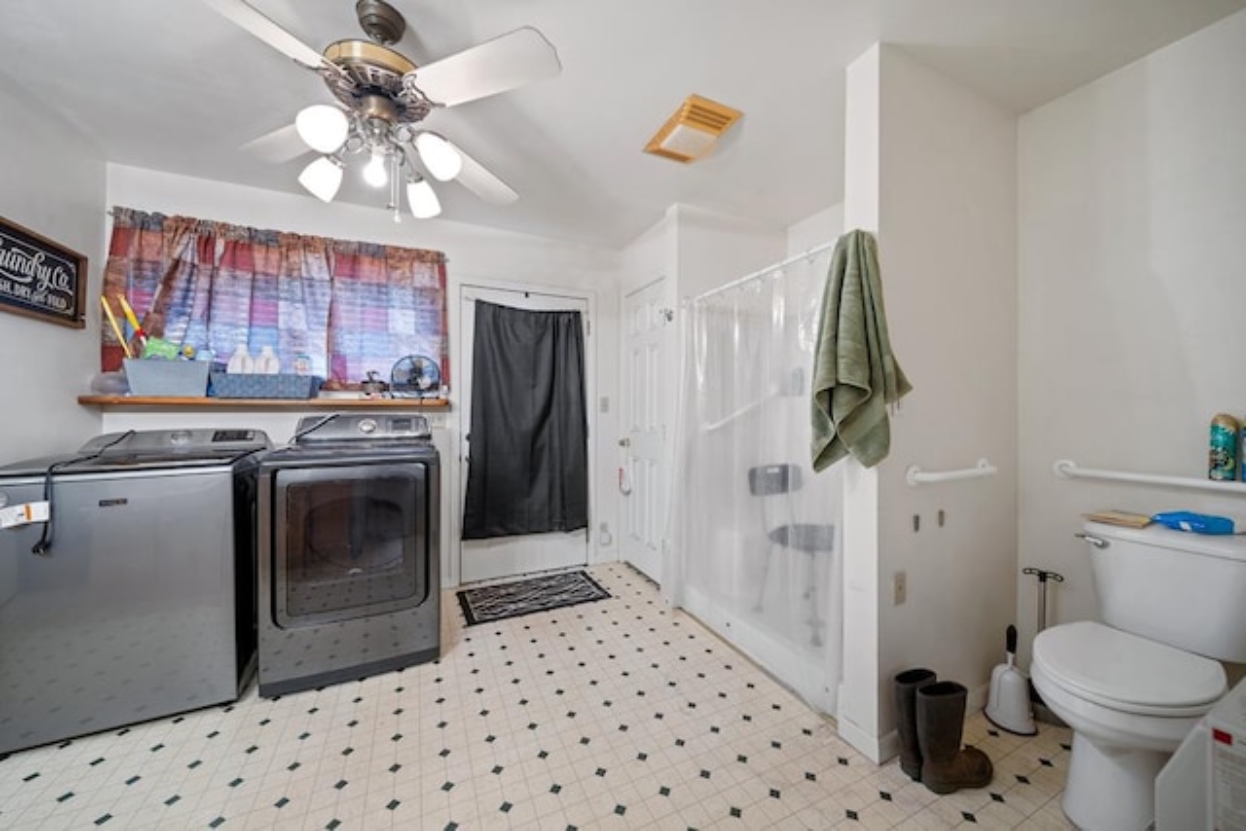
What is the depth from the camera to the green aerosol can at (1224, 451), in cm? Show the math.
Opposite edges: (1226, 413), (1225, 481)
Physical size parallel to the image plane ≈ 21.6 cm
Size in pixels = sqrt((1226 - 1225)^2 + (481 - 413)^2) = 68 px
Focal length ≈ 450 px
Distance = focal length * physical size / size in pixels = 450 * 21.6 / 68 = 142.9 cm
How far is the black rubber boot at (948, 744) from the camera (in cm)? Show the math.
Opposite edges: (947, 680), (958, 791)
Physical size parallel to the image plane ≈ 34.8 cm
Size in pixels = sqrt((958 - 947)^2 + (791 - 680)^2) = 112 px
Distance = focal length * physical size / size in pixels = 450 * 34.8 / 112 = 139.8 cm
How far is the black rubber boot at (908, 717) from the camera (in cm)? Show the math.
Opposite edges: (926, 668), (910, 778)
Physical size parallel to the image plane ≈ 36.4 cm
Size in pixels = sqrt((926 - 910)^2 + (778 - 668)^2) = 111 px
Distance = focal length * physical size / size in pixels = 450 * 36.4 / 111 = 147.6 cm
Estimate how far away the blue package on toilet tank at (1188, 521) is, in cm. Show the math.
Opposite edges: (1152, 516), (1235, 528)
Physical size parallel to the image plane ≈ 26.6 cm
Size in pixels = sqrt((1235 - 1152)^2 + (528 - 516)^2) = 84 px
Distance = focal length * physical size / size in pixels = 450 * 26.6 / 84 = 142.5 cm
